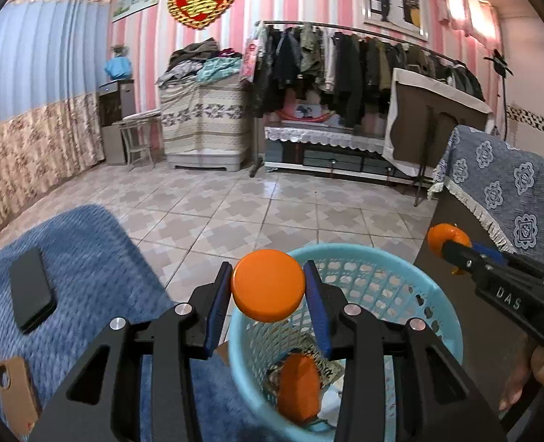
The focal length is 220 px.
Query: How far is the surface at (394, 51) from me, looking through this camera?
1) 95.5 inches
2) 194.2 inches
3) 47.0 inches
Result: 3
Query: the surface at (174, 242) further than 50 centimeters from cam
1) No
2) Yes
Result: 2
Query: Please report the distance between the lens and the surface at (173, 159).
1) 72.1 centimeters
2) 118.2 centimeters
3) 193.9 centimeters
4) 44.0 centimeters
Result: 3
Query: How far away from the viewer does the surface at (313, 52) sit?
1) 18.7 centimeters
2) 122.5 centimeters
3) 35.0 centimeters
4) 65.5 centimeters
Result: 2
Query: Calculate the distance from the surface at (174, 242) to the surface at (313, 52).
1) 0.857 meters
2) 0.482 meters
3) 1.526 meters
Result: 3
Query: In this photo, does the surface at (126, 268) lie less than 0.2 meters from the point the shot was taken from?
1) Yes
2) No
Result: 2
